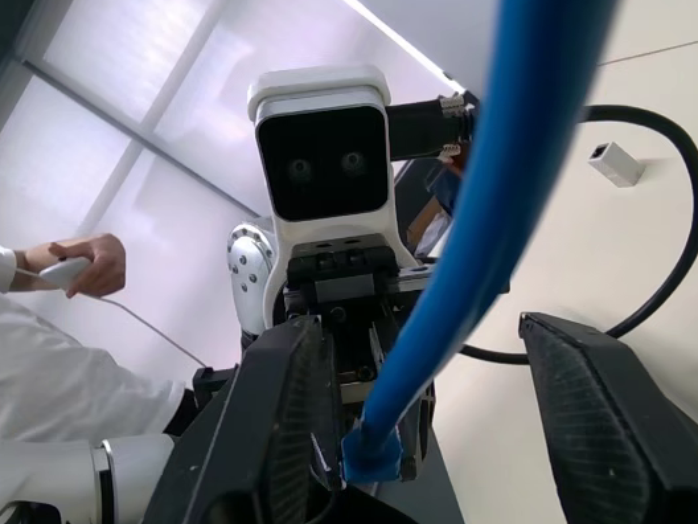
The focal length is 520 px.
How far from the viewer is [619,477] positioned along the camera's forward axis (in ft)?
0.200

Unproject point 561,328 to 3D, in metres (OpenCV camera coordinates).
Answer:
(0.036, 0.011, 0.086)

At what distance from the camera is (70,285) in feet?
2.878

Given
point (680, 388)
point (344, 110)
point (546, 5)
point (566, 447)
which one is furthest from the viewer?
point (680, 388)

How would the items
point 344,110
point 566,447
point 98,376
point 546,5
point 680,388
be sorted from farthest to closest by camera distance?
point 98,376
point 680,388
point 344,110
point 566,447
point 546,5

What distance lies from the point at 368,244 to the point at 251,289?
134mm

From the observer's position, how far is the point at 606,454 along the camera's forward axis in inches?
2.51

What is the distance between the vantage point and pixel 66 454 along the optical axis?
318 millimetres

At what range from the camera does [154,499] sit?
6.0 centimetres

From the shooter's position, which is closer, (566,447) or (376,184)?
(566,447)

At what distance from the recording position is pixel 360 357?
18.4 cm

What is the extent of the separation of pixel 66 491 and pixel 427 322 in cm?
32.0

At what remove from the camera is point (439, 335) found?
0.219 feet

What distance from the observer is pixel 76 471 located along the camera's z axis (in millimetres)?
310

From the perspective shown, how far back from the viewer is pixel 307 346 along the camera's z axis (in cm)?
8.3

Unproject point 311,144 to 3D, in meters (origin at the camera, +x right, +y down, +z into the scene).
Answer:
(-0.012, -0.038, 0.173)

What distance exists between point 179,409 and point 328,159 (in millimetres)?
805

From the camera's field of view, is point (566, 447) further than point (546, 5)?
Yes

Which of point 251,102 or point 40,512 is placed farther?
point 40,512

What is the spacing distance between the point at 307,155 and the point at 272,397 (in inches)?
4.74

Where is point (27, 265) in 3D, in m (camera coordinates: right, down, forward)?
(-0.548, 0.006, 0.902)

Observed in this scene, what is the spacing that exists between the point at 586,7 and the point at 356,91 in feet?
0.425
